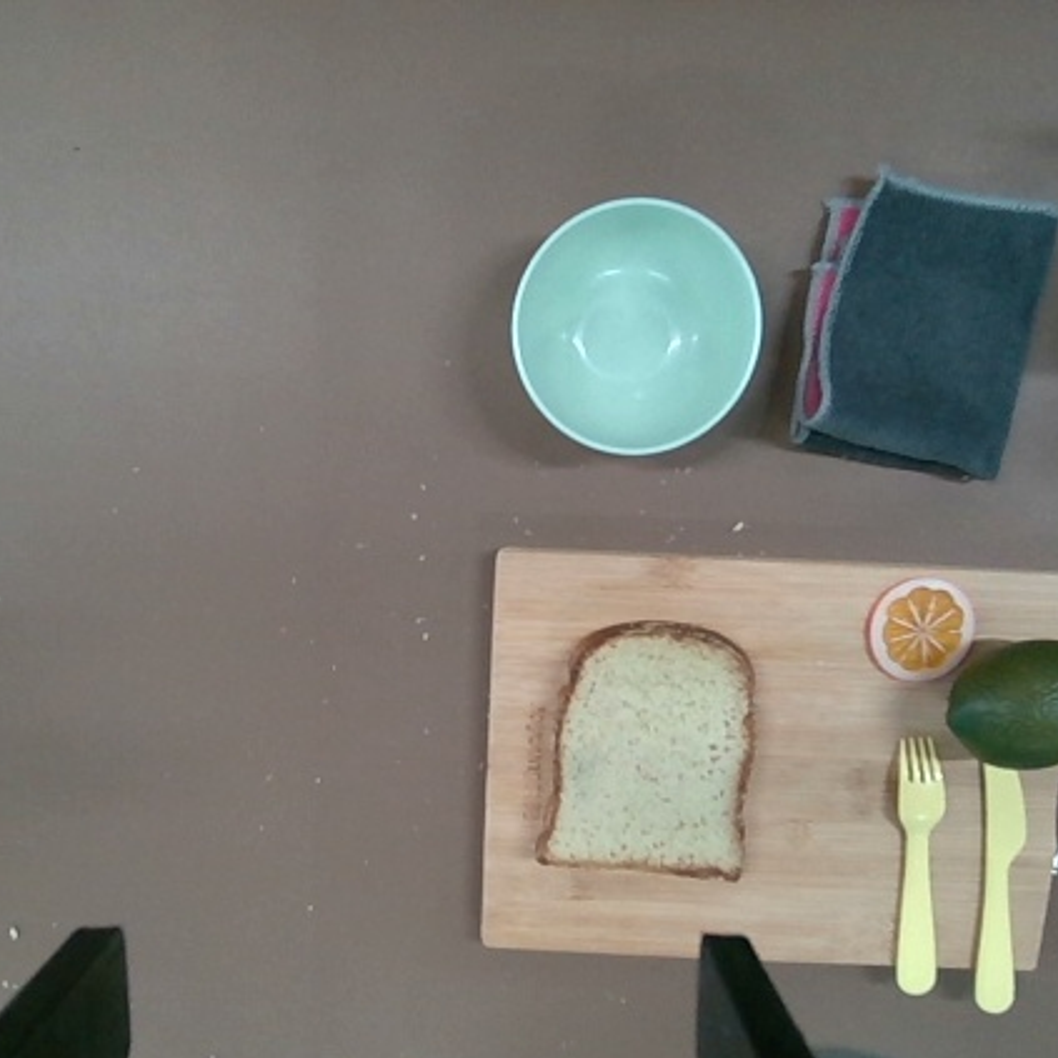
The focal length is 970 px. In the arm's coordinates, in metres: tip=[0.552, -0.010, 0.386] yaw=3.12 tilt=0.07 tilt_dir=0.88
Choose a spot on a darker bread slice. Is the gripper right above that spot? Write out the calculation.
Darker bread slice: at (656, 726)
Spot straight below the gripper: (489, 594)
Gap right in the picture ≈ 0.092 m
Gap up in the picture ≈ -0.073 m
Picture right, in the arm's axes = (cos(yaw), sin(yaw)) = (cos(3.12), sin(3.12)) = (-1.000, 0.022)
Picture up, in the arm's axes = (-sin(yaw), cos(yaw)) = (-0.022, -1.000)
Move = gap right * picture right + gap up * picture up = 0.092 * (-1.000, 0.022) + (-0.073) * (-0.022, -1.000) = (-0.090, 0.075) m
Goal = tip + move = (0.552, -0.010) + (-0.090, 0.075) = (0.462, 0.065) m
Length of the move = sqrt((-0.090)^2 + 0.075^2) = 0.117 m
Lined up (within 0.02 m)? 0.117 >= 0.02, so no
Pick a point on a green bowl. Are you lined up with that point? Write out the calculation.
Green bowl: at (639, 311)
Spot straight below the gripper: (489, 594)
Gap right in the picture ≈ 0.080 m
Gap up in the picture ≈ 0.150 m
Picture right, in the arm's axes = (cos(yaw), sin(yaw)) = (cos(3.12), sin(3.12)) = (-1.000, 0.022)
Picture up, in the arm's axes = (-sin(yaw), cos(yaw)) = (-0.022, -1.000)
Move = gap right * picture right + gap up * picture up = 0.080 * (-1.000, 0.022) + 0.150 * (-0.022, -1.000) = (-0.083, -0.148) m
Goal = tip + move = (0.552, -0.010) + (-0.083, -0.148) = (0.469, -0.158) m
Length of the move = sqrt((-0.083)^2 + (-0.148)^2) = 0.170 m
Lined up (within 0.02 m)? 0.170 >= 0.02, so no
